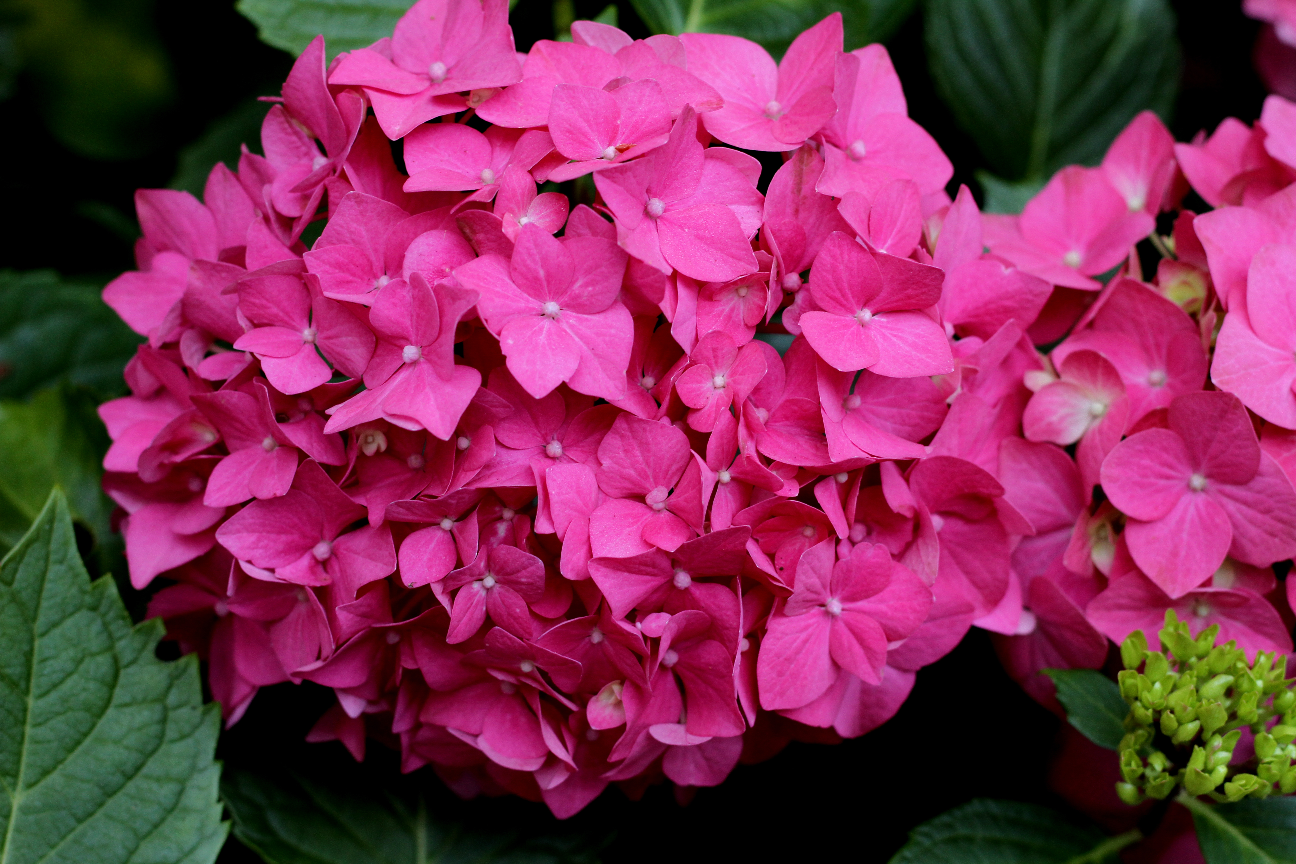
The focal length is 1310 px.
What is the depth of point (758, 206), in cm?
30.1
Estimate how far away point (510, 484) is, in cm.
28.5
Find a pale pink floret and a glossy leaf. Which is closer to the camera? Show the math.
Pale pink floret: pixel (557, 311), depth: about 28.5 cm
Glossy leaf: pixel (1091, 704), depth: about 32.7 cm
Comparison: 28.5 < 32.7
Answer: pale pink floret
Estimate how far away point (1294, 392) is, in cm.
31.1
